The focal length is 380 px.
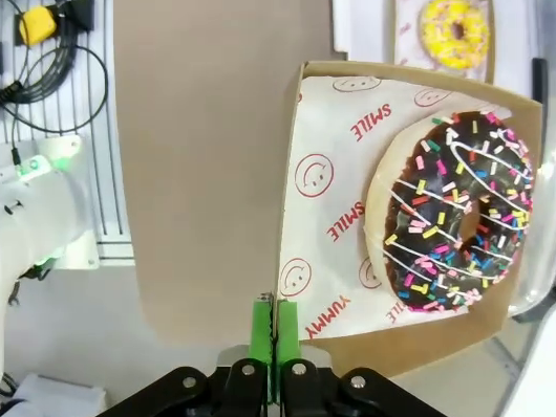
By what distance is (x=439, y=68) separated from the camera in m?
0.423

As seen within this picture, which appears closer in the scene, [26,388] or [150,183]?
[150,183]

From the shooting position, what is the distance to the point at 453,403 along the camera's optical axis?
5.756ft

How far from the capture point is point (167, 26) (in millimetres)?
394

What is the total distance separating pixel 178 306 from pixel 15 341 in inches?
66.91

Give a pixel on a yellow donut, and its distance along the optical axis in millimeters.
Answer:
(457, 30), 383 millimeters

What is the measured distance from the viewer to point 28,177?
0.496 metres

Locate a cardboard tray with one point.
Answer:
(339, 187)

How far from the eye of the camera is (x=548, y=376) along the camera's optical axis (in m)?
0.654

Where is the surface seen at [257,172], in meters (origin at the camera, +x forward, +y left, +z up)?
(0.457, 0.025, 0.044)

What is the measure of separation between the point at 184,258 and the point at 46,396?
1713 mm

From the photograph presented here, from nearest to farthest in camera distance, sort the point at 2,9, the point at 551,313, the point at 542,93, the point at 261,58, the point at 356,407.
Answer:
the point at 356,407, the point at 542,93, the point at 261,58, the point at 2,9, the point at 551,313

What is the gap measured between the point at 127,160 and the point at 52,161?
22.6 centimetres

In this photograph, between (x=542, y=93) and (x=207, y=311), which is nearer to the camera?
(x=542, y=93)

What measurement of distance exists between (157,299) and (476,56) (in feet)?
1.725

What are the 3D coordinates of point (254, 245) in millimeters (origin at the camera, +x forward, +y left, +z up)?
(486, 30, -48)

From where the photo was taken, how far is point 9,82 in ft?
1.683

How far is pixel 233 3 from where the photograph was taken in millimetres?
393

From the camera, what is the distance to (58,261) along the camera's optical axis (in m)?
0.605
